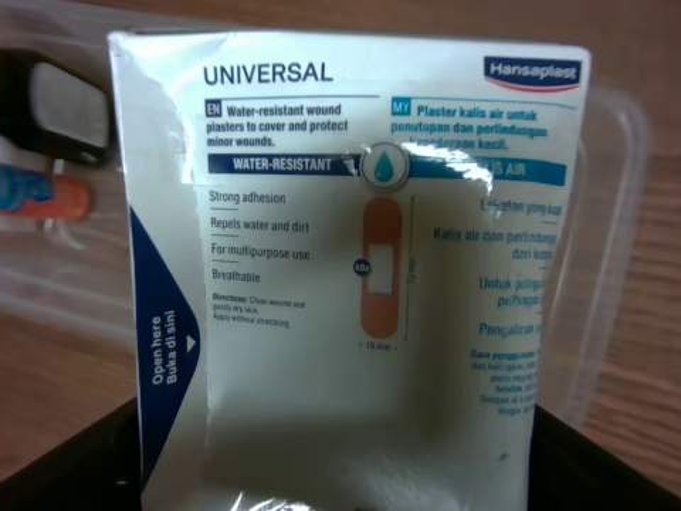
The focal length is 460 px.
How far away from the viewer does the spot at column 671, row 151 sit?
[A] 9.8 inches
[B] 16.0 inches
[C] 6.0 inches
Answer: A
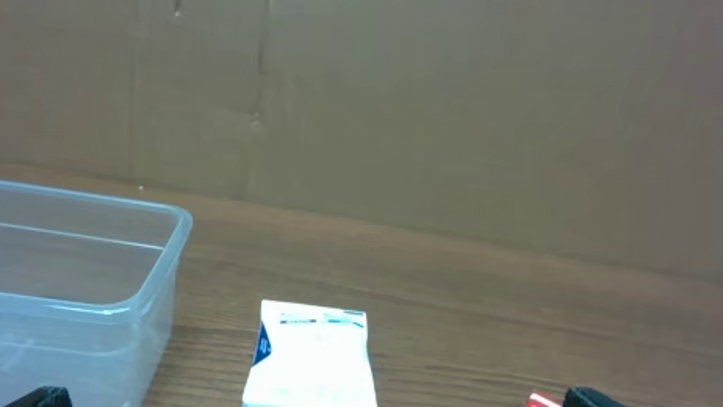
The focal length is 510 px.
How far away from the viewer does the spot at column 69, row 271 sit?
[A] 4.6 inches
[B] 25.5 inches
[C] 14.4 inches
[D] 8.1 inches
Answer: C
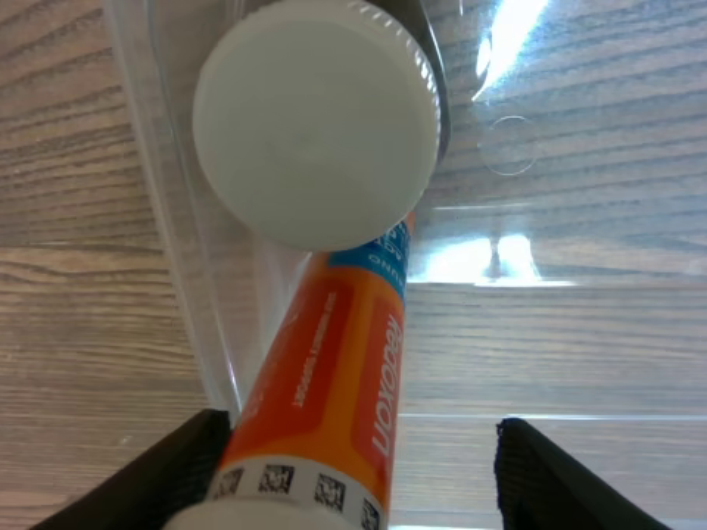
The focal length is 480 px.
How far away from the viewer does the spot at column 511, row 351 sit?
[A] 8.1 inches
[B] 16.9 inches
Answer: A
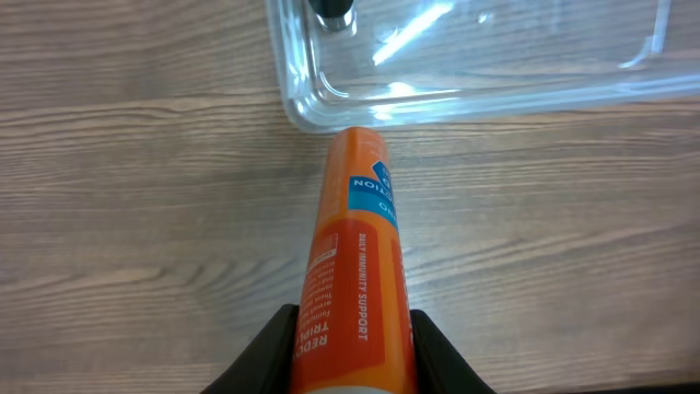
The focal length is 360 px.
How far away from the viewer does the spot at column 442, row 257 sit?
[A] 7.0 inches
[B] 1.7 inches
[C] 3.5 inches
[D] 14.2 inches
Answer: D
